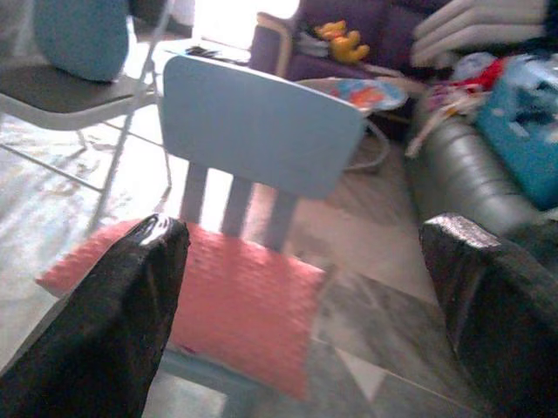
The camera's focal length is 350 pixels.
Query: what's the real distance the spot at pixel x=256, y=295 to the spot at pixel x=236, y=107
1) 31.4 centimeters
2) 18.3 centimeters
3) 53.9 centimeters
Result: 1) 31.4 centimeters
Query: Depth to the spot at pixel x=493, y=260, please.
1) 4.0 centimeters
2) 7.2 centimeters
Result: 2) 7.2 centimeters
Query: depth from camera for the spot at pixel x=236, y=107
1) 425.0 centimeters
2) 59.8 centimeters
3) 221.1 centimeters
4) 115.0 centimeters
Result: 2) 59.8 centimeters
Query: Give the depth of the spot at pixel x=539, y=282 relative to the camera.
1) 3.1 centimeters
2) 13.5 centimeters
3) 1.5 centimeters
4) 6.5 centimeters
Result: 4) 6.5 centimeters
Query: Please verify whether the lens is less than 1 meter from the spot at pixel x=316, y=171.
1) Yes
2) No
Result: 1) Yes
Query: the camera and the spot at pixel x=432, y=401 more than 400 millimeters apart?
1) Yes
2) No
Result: 1) Yes
